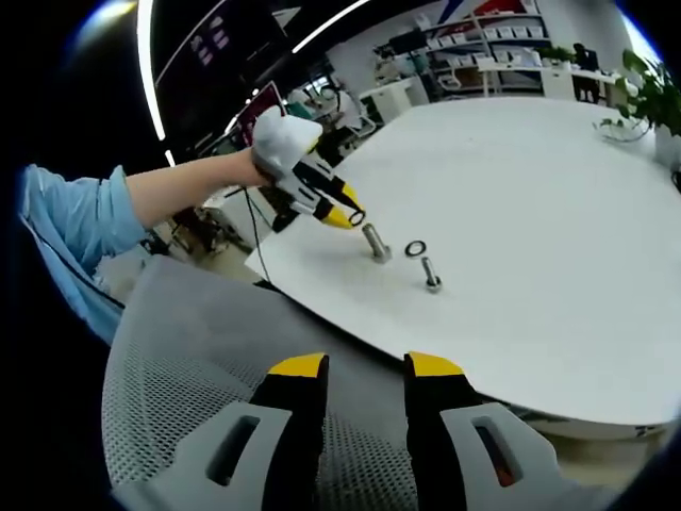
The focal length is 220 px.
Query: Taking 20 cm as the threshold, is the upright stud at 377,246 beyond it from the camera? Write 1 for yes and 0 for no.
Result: 1
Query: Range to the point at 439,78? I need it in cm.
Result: 303.3 cm
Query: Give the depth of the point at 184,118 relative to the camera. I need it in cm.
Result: 306.6 cm
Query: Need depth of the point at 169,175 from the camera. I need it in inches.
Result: 9.1 in
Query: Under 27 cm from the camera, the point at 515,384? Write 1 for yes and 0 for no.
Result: 1
